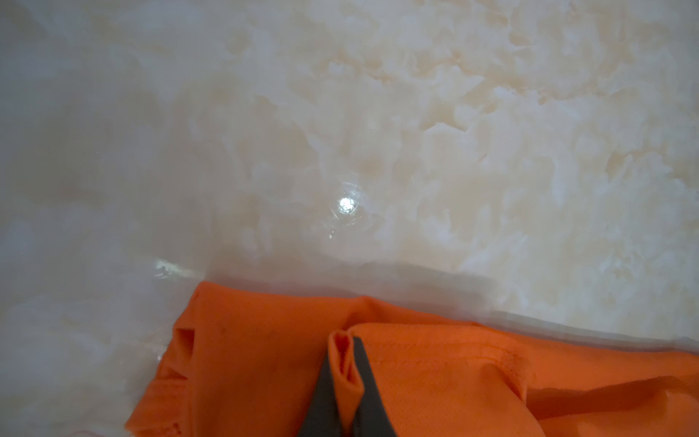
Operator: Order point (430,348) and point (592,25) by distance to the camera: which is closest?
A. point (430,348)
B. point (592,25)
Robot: A. point (430,348)
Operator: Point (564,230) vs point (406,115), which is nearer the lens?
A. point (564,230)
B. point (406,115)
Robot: B. point (406,115)
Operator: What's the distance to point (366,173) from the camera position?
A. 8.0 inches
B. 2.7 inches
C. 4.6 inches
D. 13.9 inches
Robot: C. 4.6 inches
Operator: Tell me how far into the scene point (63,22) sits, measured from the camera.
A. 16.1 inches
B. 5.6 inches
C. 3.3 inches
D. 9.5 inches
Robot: C. 3.3 inches
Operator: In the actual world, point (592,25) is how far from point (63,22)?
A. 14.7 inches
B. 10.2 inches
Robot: B. 10.2 inches
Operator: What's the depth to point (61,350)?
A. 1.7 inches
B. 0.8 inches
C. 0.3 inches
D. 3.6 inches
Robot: D. 3.6 inches
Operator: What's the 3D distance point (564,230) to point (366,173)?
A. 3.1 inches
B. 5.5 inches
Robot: B. 5.5 inches
